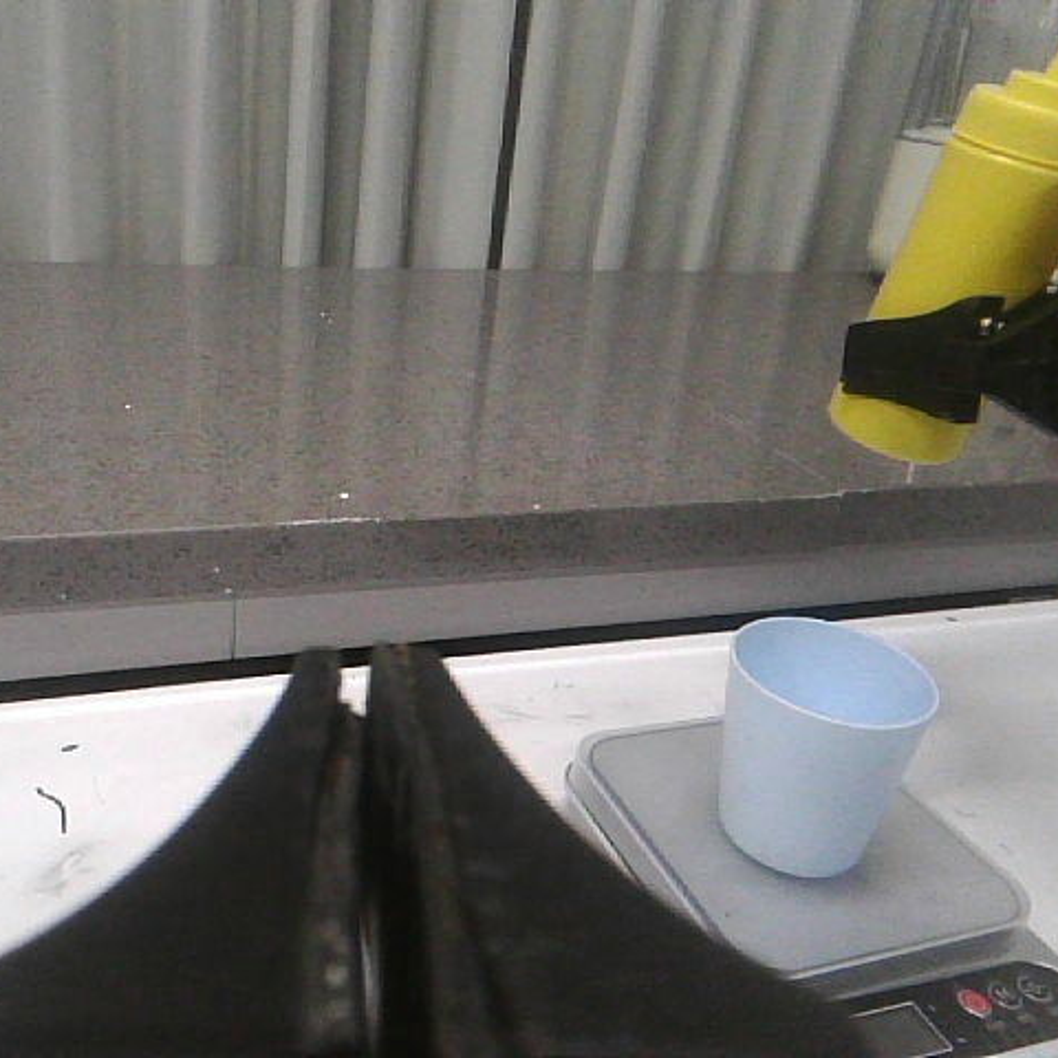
### Which way in the image, up or down, should the robot move the scale at column 913, row 937 to put it at the cup at column 801, row 739?
Up.

### Please say which way the scale at column 913, row 937 must be moved horizontally for it to be centred in this photo.
Left.

### left or right: which way must the cup at column 801, row 739 shift to be centred horizontally in the frame?
Left.

